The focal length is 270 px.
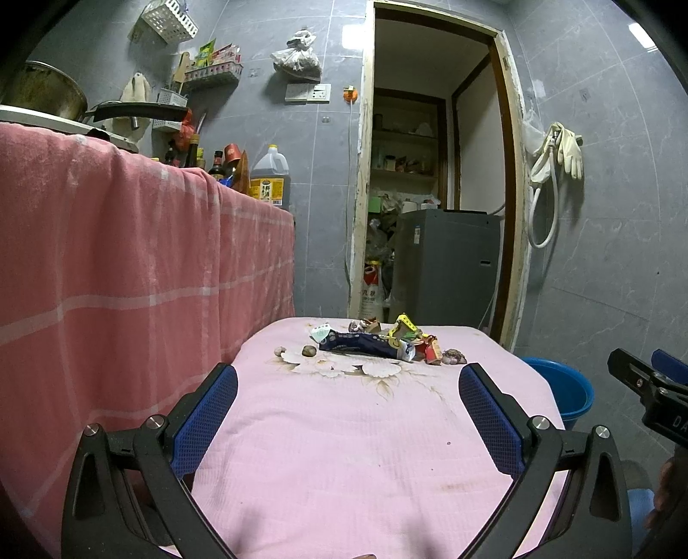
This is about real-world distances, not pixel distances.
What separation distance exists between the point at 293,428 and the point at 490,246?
144.1cm

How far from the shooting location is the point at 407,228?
1490 millimetres

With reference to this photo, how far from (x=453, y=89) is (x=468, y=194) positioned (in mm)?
1044

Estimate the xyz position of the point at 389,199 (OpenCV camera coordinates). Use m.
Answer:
(0.359, -0.745, 2.066)

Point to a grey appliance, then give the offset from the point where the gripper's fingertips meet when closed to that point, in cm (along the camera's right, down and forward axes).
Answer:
(447,267), offset (53.2, -15.3, 117.5)

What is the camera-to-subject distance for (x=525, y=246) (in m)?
0.93

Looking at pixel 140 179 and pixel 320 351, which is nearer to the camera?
pixel 140 179

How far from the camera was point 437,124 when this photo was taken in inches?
76.50

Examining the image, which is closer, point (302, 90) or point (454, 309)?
point (302, 90)

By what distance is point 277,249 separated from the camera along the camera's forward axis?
626mm

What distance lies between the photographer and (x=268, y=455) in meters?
0.18

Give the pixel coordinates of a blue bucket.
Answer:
(563, 394)

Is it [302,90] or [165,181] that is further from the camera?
[302,90]

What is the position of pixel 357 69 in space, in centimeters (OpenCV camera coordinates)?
(4.4, -87.5, 77.3)

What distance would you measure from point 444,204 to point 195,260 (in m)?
2.15

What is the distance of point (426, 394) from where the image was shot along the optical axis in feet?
0.89

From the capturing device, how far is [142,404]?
0.16 meters

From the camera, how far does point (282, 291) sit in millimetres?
709

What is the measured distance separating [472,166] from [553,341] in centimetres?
139.5
